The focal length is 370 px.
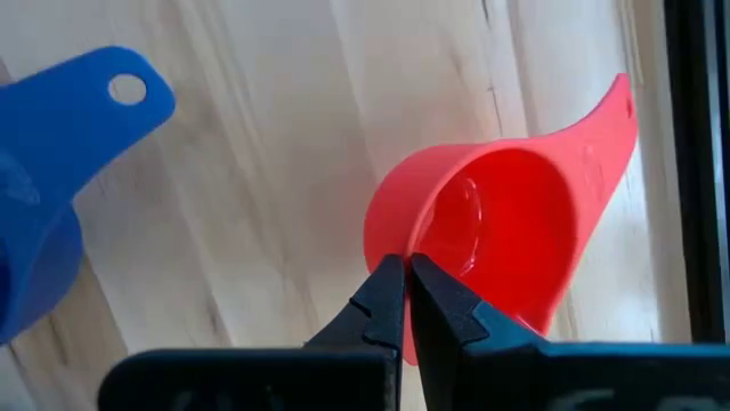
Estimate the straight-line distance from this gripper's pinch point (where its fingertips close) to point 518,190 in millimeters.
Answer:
67

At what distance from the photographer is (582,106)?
8.03 inches

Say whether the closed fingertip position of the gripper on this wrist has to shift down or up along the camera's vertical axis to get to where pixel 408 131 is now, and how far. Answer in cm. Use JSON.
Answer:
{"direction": "up", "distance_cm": 5.6}

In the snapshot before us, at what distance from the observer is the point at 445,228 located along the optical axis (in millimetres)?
165

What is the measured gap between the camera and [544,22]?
7.58 inches

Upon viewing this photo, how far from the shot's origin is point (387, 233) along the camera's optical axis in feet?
0.407

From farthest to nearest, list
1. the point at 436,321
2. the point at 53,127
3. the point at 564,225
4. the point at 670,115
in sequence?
the point at 670,115 → the point at 564,225 → the point at 53,127 → the point at 436,321

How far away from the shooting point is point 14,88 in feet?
0.354

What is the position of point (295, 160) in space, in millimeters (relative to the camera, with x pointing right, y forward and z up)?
(-36, 176, 22)

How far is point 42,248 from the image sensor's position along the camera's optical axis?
0.116 meters

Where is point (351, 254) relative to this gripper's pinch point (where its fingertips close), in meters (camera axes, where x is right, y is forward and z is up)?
(-0.021, 0.079, -0.006)

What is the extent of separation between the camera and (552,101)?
20.0cm

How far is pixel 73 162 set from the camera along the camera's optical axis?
11.3 centimetres

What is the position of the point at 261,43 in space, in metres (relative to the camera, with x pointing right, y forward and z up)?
(-0.049, 0.165, 0.073)

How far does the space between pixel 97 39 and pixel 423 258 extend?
6.32 inches

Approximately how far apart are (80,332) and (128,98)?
11.3 centimetres

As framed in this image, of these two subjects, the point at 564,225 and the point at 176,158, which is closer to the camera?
the point at 564,225

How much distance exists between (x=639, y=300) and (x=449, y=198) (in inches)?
6.45

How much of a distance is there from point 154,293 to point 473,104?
7.11 inches

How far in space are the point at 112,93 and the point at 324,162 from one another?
87 mm

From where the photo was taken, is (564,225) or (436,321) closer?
(436,321)

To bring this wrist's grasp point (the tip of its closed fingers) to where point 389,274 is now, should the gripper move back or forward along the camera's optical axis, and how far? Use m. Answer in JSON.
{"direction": "back", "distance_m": 0.020}

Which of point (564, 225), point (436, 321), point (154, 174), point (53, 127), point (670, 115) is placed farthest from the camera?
point (670, 115)

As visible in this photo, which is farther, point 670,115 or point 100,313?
point 670,115

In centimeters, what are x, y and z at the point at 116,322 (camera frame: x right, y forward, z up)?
(-11.7, 16.9, -5.3)

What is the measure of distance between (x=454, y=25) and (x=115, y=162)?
0.170 meters

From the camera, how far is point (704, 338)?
0.793 feet
